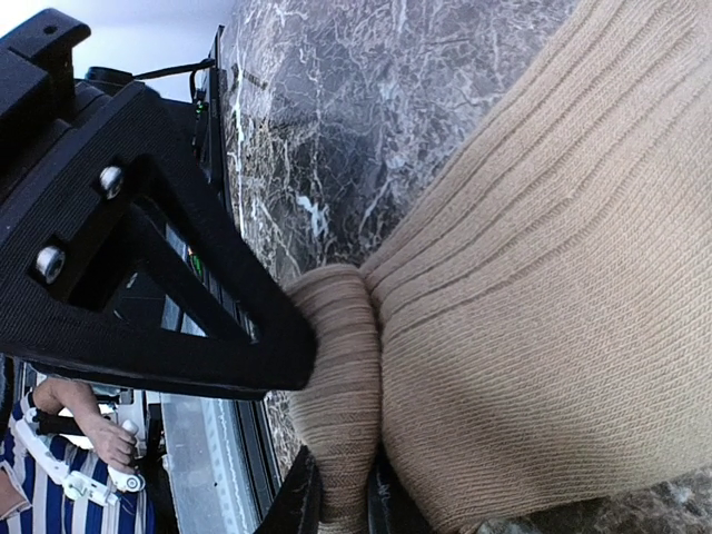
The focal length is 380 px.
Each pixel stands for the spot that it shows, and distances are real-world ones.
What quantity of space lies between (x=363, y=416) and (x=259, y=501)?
0.141 metres

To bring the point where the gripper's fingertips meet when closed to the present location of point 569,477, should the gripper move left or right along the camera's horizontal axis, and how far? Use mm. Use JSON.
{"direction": "right", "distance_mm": 36}

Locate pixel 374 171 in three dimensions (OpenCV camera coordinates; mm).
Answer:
(8, -28, 109)

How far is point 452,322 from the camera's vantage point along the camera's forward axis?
7.4 cm

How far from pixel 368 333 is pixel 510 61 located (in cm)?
7.0

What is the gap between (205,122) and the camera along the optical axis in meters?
0.308

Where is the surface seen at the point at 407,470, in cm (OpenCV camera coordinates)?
(1.3, 4.3, 7.3)

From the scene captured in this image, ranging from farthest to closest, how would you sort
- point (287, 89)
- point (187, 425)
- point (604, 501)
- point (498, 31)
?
point (187, 425), point (287, 89), point (498, 31), point (604, 501)

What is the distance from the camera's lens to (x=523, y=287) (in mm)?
61

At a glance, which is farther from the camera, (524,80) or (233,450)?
(233,450)

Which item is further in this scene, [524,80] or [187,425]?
[187,425]

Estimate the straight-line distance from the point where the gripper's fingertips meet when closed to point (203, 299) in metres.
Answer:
0.059

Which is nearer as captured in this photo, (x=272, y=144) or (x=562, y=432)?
(x=562, y=432)

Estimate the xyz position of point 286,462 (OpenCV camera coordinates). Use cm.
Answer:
(-2.6, 8.5, 15.0)

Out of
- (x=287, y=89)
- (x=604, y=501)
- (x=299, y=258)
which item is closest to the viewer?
(x=604, y=501)

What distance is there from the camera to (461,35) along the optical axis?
3.19 inches

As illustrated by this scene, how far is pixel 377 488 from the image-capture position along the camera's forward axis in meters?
0.069

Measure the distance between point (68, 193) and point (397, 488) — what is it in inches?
3.41

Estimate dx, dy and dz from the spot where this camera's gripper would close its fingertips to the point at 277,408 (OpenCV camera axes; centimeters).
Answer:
(-3.0, 1.0, 6.5)

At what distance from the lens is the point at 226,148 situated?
273 mm

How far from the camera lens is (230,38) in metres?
0.333

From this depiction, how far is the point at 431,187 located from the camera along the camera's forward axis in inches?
3.33

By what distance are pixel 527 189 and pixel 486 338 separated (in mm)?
28

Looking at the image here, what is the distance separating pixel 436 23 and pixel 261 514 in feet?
0.756

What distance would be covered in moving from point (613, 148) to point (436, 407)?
2.31 inches

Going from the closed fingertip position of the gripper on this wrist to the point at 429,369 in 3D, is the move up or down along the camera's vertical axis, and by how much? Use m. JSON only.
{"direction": "up", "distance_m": 0.031}

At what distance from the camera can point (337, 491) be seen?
7.2 cm
